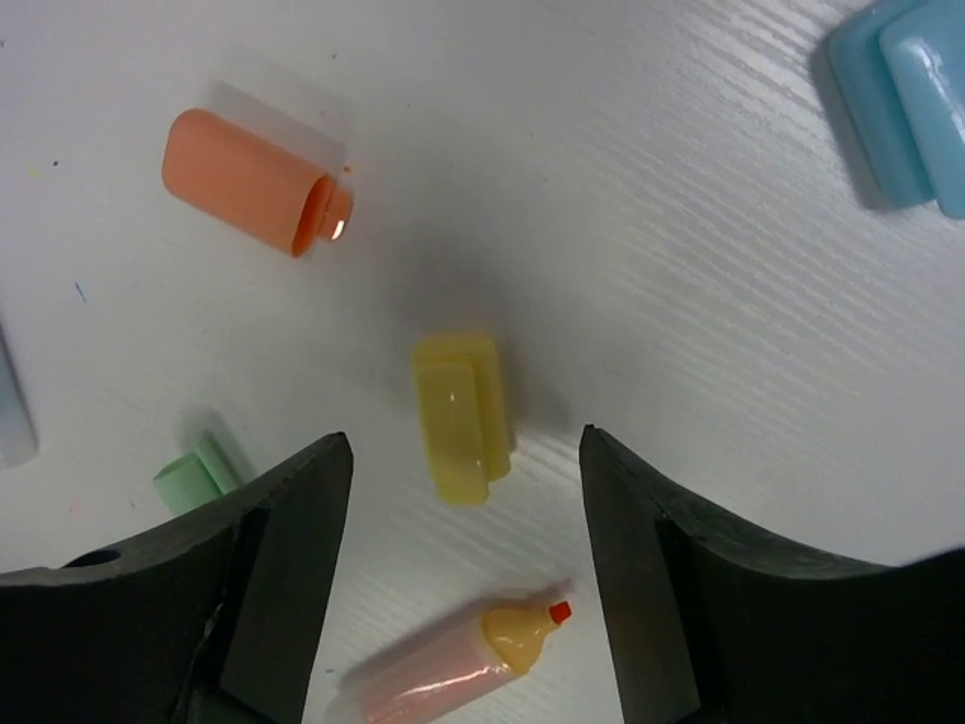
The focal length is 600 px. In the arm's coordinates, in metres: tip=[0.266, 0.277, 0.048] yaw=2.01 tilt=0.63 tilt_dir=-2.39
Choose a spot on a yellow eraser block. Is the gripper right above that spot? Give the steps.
Yellow eraser block: pixel (456, 395)
Spot straight below the gripper: (469, 435)
Offset right in the picture ≈ -0.003 m
Offset up in the picture ≈ 0.011 m
Picture right, in the arm's axes = (cos(yaw), sin(yaw)) = (cos(2.01), sin(2.01)) = (-0.425, 0.905)
Picture up, in the arm's axes = (-sin(yaw), cos(yaw)) = (-0.905, -0.425)
Move = offset right * picture right + offset up * picture up = -0.003 * (-0.425, 0.905) + 0.011 * (-0.905, -0.425) = (-0.009, -0.007) m
New position = tip + move = (0.266, 0.277) + (-0.009, -0.007) = (0.257, 0.270) m
Length of the move = sqrt((-0.009)^2 + (-0.007)^2) = 0.011 m
Lined up (within 0.02 m)? 0.011 < 0.02, so yes
